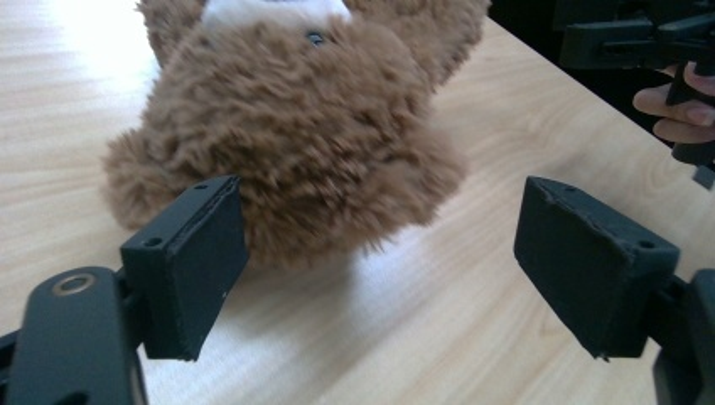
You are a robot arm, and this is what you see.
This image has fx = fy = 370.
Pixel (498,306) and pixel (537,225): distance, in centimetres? 14.5
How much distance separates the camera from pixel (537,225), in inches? 3.7
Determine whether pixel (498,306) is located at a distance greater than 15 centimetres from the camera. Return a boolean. true
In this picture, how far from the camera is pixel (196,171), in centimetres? 13.8
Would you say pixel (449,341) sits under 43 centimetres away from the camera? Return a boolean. true
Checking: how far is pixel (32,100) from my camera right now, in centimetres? 22.1
